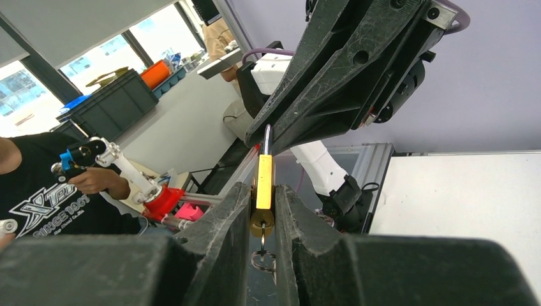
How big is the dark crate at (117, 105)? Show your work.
Real size ≈ 56.9 cm
Edge pixels: (84, 130), (147, 86)
Size in pixels = √((147 − 84)² + (130 − 86)²) = 77 px
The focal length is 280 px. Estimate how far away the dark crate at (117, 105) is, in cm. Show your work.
Distance from the camera = focal length × real size / size in pixels = 280 × 56.9 / 77 = 206.9 cm
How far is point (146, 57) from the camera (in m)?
2.610
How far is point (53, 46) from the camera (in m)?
2.001
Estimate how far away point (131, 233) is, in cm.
109.8
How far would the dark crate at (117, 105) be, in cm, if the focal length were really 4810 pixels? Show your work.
Distance from the camera = focal length × real size / size in pixels = 4810 × 56.9 / 77 = 3554.4 cm
